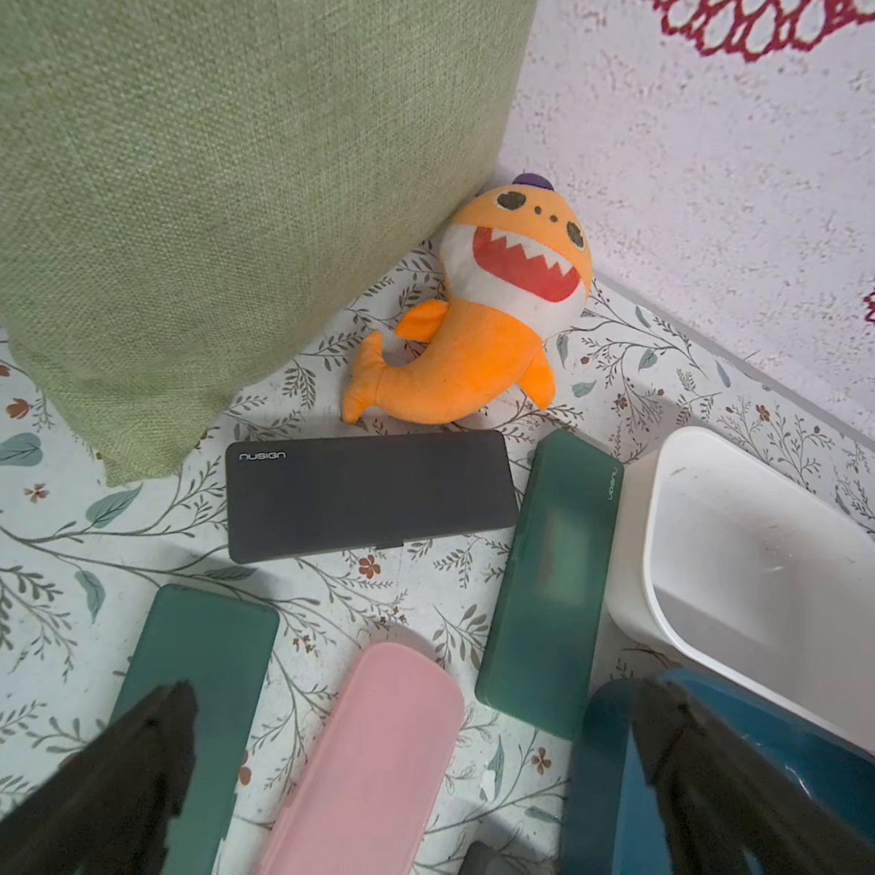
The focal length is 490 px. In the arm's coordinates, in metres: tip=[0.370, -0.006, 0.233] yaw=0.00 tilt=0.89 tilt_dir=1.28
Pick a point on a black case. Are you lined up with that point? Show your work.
Black case: pixel (369, 491)
Spot straight below the gripper: (305, 661)
Error right in the picture ≈ 0.029 m
Error up in the picture ≈ 0.095 m
Picture right, in the arm's axes = (cos(yaw), sin(yaw)) = (cos(0.00), sin(0.00)) = (1.000, 0.000)
Picture up, in the arm's axes = (-sin(yaw), cos(yaw)) = (0.000, 1.000)
Move = error right · picture right + error up · picture up = 0.029 · (1.000, 0.000) + 0.095 · (0.000, 1.000) = (0.029, 0.095) m
Target = tip + move = (0.370, -0.006) + (0.029, 0.095) = (0.399, 0.089) m
Distance to move = √(0.029² + 0.095²) = 0.099 m
Lined up (within 0.02 m)? 0.099 ≥ 0.02, so no
